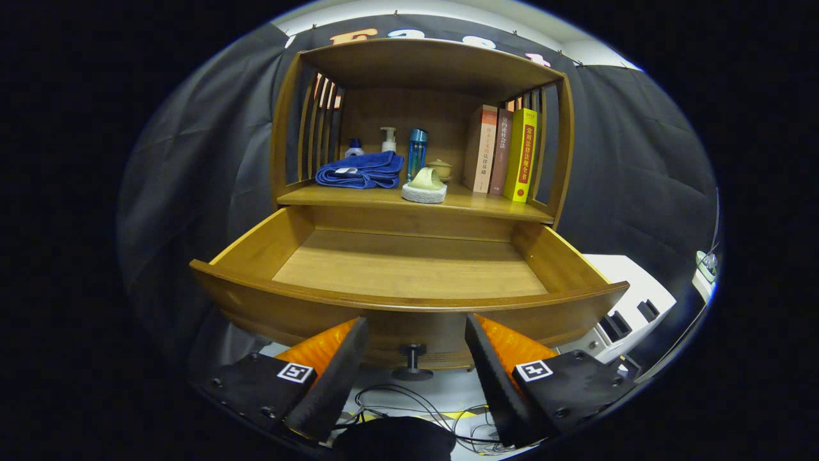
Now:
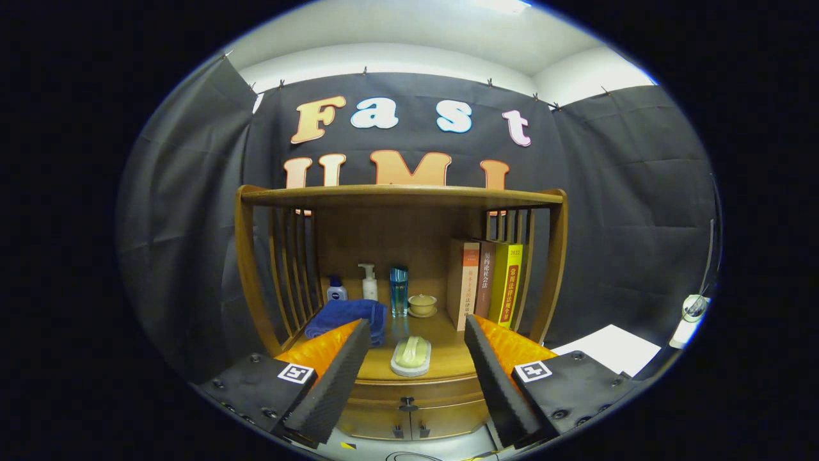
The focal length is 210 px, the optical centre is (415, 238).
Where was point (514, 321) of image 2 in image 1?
[532, 186]
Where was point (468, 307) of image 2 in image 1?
[485, 164]
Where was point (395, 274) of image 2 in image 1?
[416, 135]
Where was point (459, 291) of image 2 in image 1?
[477, 149]
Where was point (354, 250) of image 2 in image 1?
[378, 119]
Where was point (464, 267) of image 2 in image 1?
[483, 124]
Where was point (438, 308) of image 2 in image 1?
[454, 178]
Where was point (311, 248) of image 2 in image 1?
[337, 115]
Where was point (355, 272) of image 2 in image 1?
[376, 138]
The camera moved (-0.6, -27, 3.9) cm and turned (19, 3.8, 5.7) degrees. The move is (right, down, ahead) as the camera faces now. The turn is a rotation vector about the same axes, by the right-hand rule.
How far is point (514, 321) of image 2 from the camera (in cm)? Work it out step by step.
Match in image 1: (532, 186)
Lens distortion: too large to triangulate
Estimated depth ≈ 45.1 cm
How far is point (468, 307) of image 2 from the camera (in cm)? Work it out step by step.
Match in image 1: (485, 164)
Lens distortion: too large to triangulate
Estimated depth ≈ 51.9 cm
